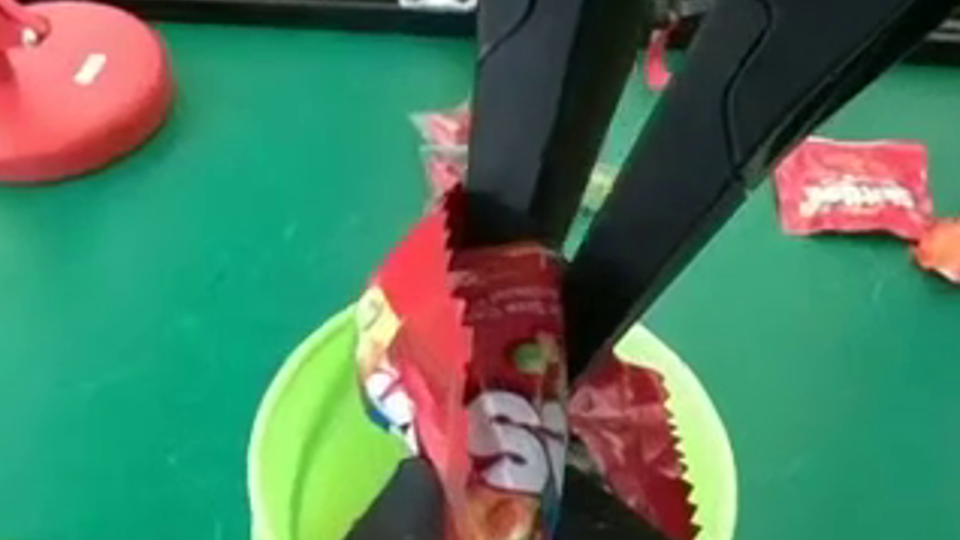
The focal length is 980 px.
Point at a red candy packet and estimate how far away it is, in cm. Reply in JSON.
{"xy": [855, 188], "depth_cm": 53.3}
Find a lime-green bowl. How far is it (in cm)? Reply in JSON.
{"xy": [324, 457], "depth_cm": 34.9}
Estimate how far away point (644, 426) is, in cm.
12.1
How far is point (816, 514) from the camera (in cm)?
41.1
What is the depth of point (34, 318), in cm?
48.4
